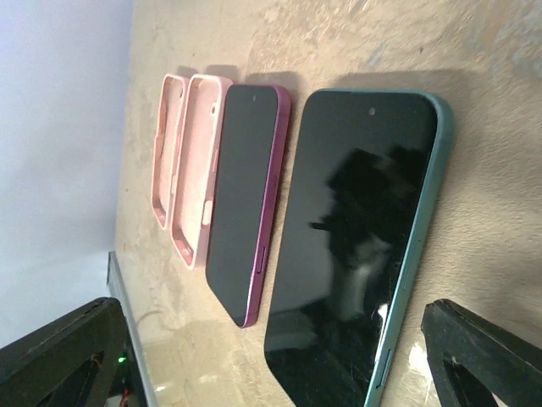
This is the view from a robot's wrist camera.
Distance of the cases at (199, 162) from the lens? In centimeters, please. Tell me briefly.
28.3 centimeters from the camera.
Could you check if the teal phone at (356, 246) is closer to the camera than 30 centimeters?
Yes.
Which one is closer to the lens, point (57, 255) or the purple phone at (246, 199), in this image? Answer in a sentence.
The purple phone at (246, 199) is nearer.
